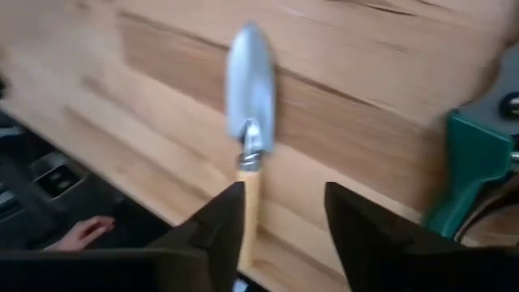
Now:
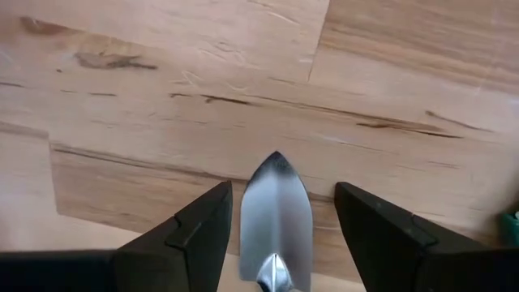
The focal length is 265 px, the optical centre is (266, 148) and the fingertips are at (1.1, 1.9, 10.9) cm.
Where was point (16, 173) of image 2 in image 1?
[104, 31]
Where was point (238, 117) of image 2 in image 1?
out of view
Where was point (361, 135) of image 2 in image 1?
[317, 8]
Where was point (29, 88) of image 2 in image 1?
out of view
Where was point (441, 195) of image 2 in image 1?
[391, 82]
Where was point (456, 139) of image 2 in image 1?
[408, 17]
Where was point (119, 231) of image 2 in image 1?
[160, 85]
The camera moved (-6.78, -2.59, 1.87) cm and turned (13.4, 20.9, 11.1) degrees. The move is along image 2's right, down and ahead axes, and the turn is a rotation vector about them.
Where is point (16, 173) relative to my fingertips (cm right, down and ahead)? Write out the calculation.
Same point in image 1: (104, 31)
Lens distortion: small
Corrected for the turn = (104, 31) rotated by (-13.4, -20.9, -11.1) degrees = (-78, 123)
Parallax in x = -78 - 16 = -94 px
Pixels from centre = -78 - 266 = -344 px
Depth = (focal length * move right - pixels from centre * move ahead) / parallax = (265 * (-6.78) - (-344) * 1.87) / (-94) = (-1796.7 - (-643.28)) / (-94) = -1153.42 / (-94) = 12.3 cm
Right of the camera = (x - centre x) * depth / focal length = (16 - 266) * 12.3 / 265 = -11.6 cm
Down from the camera = (y - centre y) * depth / focal length = (173 - 148) * 12.3 / 265 = 1.2 cm
Offset = (right, down, depth) - fingertips = (-11.6, 1.2, 12.3) - (1.1, 1.9, 10.9) = (-12.7, -0.7, 1.4) cm
Between the fingers? no
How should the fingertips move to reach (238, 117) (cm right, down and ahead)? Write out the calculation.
Same point in image 1: out of view, so can't triangulate
Depth by eye ~ 10.2 cm
Right of the camera = (x - centre x) * depth / focal length = (238 - 266) * 10.2 / 265 = -1.1 cm
Down from the camera = (y - centre y) * depth / focal length = (117 - 148) * 10.2 / 265 = -1.2 cm
Offset = (right, down, depth) - fingertips = (-1.1, -1.2, 10.2) - (1.1, 1.9, 10.9) = (-2.2, -3.1, -0.7) cm
Between the fingers? no
